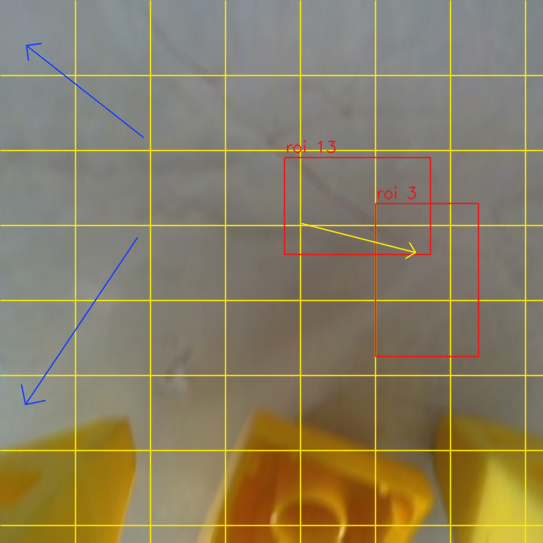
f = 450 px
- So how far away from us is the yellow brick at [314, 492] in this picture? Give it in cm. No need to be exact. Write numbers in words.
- Eight centimetres.
